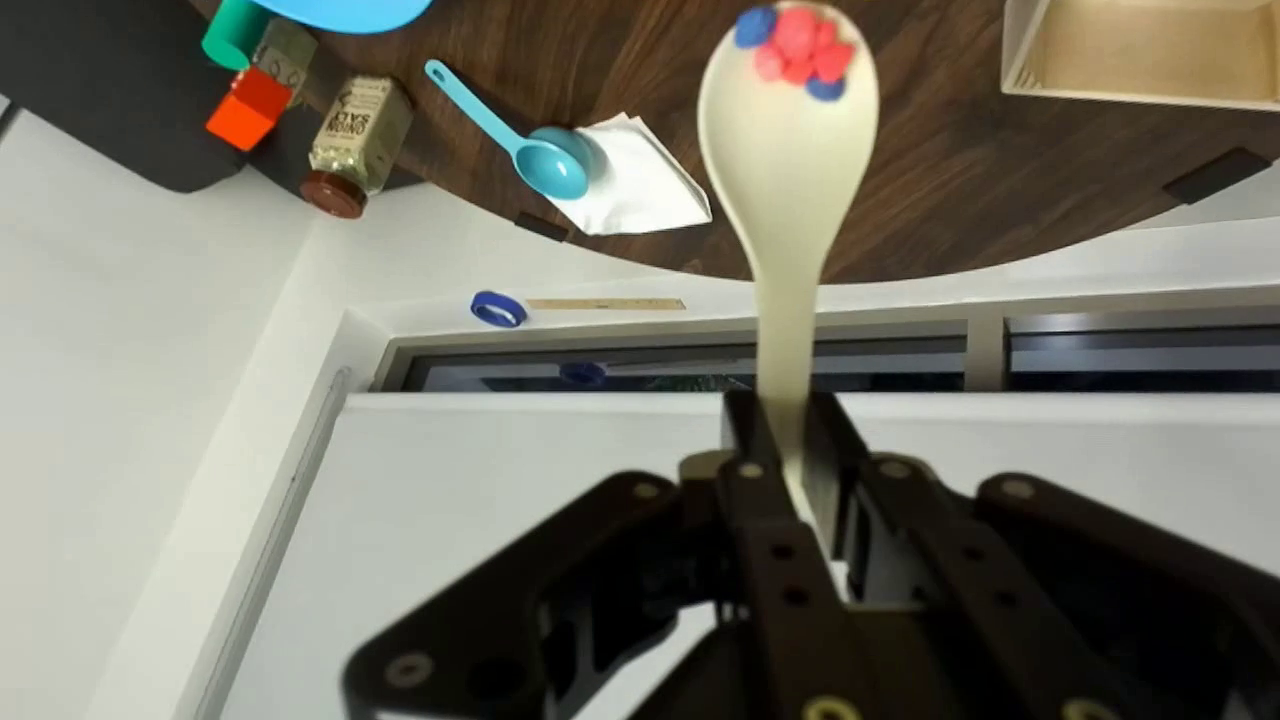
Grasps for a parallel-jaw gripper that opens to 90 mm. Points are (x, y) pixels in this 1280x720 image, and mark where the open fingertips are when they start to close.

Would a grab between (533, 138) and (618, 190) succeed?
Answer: No

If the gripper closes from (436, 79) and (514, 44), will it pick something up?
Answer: No

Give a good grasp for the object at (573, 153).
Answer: [[532, 108], [603, 167]]

